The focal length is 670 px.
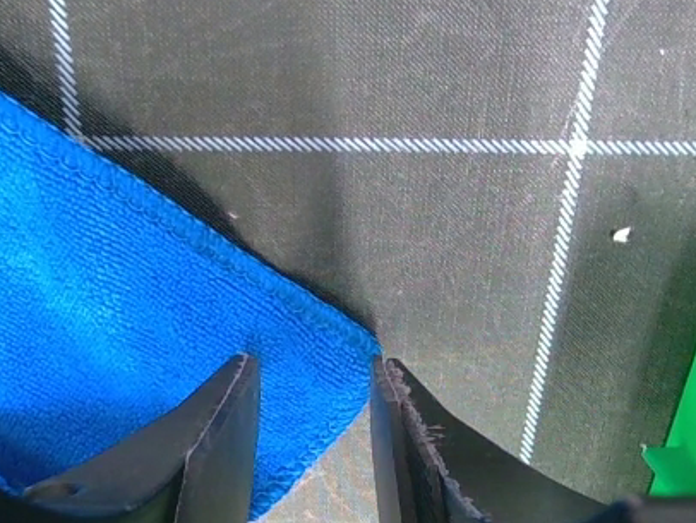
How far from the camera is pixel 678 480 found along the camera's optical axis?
0.148m

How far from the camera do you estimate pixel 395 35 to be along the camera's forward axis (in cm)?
13.3

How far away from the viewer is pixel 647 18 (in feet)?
0.442

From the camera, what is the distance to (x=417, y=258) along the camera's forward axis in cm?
15.0

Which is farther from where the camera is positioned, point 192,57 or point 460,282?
point 460,282

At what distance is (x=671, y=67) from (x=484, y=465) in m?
0.097

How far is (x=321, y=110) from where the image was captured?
137 millimetres

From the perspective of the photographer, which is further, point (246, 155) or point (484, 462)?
point (246, 155)

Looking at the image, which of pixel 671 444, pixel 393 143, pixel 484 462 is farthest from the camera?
pixel 671 444

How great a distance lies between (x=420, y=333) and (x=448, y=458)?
7.1 centimetres

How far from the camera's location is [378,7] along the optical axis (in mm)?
131

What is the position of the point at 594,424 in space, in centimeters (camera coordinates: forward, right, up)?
(17.0, 6.2, -4.1)

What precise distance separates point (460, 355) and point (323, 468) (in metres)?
0.046

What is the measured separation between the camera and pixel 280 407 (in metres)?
0.156

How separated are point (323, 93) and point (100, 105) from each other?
45mm

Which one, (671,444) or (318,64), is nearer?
(318,64)

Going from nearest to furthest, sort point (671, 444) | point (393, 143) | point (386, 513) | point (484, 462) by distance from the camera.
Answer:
point (484, 462) < point (386, 513) < point (393, 143) < point (671, 444)

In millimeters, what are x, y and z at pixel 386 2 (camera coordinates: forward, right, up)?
(130, 7, 49)

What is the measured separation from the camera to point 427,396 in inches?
4.49

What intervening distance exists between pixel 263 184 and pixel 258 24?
0.031 meters

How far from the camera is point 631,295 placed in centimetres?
15.7

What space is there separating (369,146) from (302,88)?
18 millimetres

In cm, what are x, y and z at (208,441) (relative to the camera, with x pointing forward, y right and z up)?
(9.0, -1.9, -2.5)
